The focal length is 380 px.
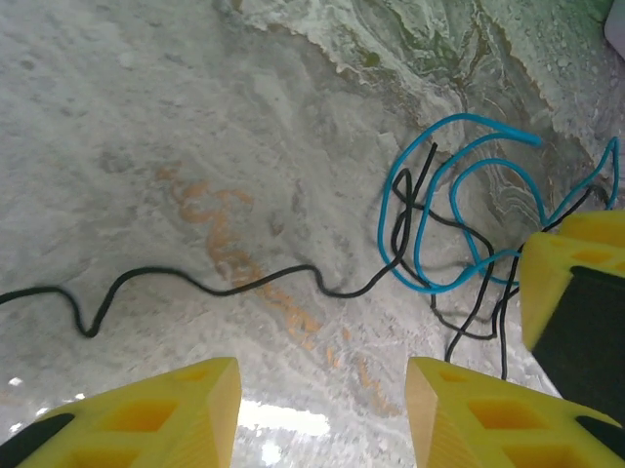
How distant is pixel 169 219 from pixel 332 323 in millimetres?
63

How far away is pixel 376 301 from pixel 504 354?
0.076 metres

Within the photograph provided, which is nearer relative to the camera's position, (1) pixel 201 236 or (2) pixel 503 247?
(1) pixel 201 236

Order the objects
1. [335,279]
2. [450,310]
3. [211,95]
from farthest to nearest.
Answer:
[450,310]
[335,279]
[211,95]

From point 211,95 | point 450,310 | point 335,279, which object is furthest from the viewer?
point 450,310

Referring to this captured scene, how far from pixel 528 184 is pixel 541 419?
125 mm

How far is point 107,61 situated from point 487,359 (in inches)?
6.96

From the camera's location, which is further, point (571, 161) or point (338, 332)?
point (571, 161)

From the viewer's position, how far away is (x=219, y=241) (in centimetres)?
11.2

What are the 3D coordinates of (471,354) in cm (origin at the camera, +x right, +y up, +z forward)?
(6.6, -5.1, 16.3)

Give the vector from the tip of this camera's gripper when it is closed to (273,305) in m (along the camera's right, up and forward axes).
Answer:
(-0.015, 0.012, 0.029)

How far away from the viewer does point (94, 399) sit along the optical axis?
2.73 inches

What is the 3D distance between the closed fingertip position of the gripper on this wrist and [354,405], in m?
0.057

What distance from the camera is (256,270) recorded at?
11.8cm

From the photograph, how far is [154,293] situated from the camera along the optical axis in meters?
0.107

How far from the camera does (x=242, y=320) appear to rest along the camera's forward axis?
0.118m

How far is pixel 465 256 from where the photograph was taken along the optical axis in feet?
0.505

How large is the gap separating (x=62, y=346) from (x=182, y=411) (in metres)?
0.055

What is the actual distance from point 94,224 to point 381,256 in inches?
3.53

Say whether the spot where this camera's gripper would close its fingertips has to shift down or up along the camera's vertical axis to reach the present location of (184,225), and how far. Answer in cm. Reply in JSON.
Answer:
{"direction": "up", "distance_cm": 3.8}

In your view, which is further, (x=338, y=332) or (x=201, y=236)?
(x=338, y=332)

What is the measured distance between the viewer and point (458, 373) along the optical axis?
79 millimetres

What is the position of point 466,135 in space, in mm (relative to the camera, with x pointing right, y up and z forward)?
(57, 38, 146)

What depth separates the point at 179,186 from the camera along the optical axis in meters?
0.106

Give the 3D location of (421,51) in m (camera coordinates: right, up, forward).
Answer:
(0.036, 0.064, 0.133)

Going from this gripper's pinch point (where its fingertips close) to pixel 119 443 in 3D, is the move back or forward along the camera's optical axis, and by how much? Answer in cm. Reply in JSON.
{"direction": "back", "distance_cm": 3.4}

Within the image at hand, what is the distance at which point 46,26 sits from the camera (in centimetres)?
8.9
